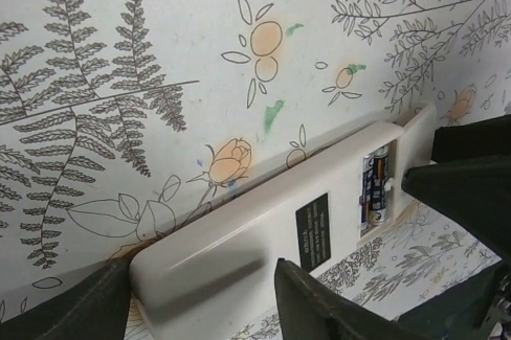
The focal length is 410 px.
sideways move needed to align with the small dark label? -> 43 mm to the right.
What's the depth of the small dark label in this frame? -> Approximately 161 mm.
